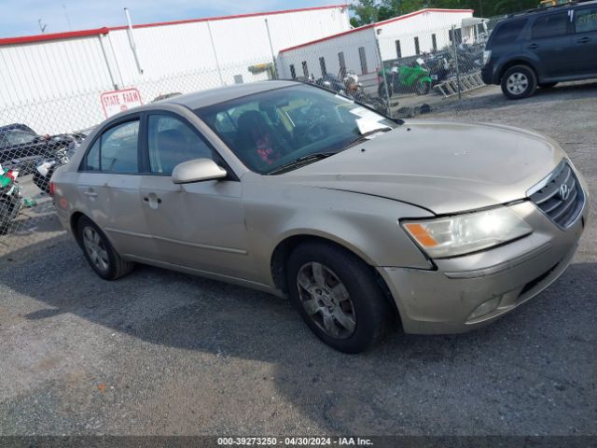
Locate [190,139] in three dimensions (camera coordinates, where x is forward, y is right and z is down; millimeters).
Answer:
(3855, -794, -622)

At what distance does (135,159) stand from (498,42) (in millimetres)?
10065

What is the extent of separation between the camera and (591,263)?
374 centimetres

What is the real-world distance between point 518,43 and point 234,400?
11052 mm

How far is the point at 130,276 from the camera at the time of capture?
543cm

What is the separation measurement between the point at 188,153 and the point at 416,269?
2.00 meters

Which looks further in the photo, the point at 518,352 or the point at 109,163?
the point at 109,163

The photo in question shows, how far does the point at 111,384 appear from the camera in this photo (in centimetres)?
353

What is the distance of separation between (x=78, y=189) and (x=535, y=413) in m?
4.38

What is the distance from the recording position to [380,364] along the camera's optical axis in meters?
3.09

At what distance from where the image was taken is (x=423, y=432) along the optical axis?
252 cm

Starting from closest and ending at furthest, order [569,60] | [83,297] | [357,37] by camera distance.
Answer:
[83,297] → [569,60] → [357,37]

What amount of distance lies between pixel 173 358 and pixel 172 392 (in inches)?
16.2

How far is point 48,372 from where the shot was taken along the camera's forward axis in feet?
12.7

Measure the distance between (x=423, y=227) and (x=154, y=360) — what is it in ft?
7.14

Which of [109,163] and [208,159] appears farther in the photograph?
[109,163]

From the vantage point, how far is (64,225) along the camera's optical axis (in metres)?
5.67

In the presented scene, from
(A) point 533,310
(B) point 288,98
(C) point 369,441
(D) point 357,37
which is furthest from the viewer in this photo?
(D) point 357,37

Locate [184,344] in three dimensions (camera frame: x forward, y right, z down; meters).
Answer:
(3.82, -0.83, 0.88)

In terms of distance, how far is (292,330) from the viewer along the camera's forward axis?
3664 mm

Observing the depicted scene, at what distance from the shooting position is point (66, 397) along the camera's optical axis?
3484 mm

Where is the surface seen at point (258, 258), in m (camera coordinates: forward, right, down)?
(3.45, -0.26, 0.22)

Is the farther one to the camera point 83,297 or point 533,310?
point 83,297
